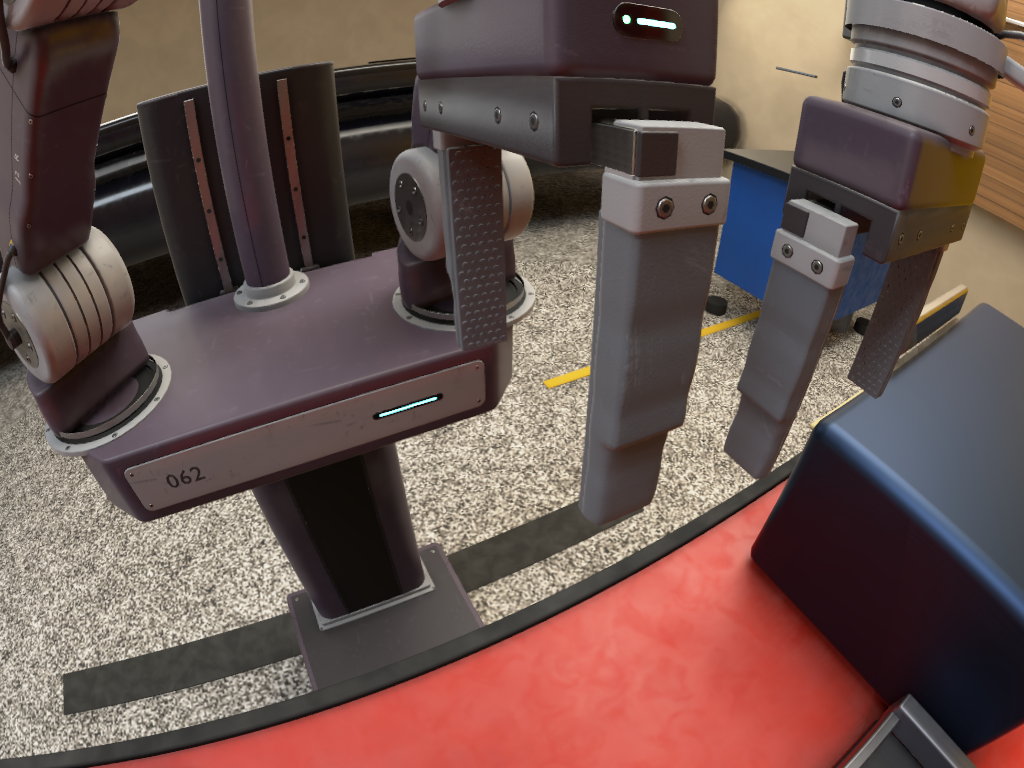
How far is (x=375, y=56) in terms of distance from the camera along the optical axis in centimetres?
476.4

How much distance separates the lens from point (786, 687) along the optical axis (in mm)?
336

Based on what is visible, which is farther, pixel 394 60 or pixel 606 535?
pixel 394 60

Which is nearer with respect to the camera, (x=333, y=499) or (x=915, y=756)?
(x=915, y=756)

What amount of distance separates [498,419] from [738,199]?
4.961ft

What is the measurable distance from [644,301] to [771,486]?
0.488 metres

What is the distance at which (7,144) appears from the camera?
0.190 m

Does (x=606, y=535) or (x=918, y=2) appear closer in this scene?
(x=918, y=2)

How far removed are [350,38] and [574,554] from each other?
5.560 metres

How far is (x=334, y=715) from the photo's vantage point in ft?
1.073

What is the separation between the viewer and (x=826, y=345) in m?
2.349

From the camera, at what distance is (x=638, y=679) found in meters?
0.357

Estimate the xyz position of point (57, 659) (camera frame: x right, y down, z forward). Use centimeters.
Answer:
(-138.1, 83.7, 97.4)

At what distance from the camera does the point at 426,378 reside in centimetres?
43.6

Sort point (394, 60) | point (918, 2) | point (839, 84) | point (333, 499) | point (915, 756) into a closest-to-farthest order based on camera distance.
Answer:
point (918, 2)
point (915, 756)
point (333, 499)
point (394, 60)
point (839, 84)

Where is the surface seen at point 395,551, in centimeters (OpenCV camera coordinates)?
(-22.7, 32.6, 95.3)

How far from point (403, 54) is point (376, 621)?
5.793m

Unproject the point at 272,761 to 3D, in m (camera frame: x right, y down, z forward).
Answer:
(-0.181, 0.286, 0.289)

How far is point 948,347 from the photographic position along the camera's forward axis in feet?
1.386

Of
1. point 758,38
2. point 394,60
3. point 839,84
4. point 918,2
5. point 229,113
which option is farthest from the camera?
point 758,38

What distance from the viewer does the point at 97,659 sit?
1015 millimetres

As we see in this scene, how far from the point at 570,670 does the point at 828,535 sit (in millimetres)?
231

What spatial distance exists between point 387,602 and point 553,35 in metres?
1.128
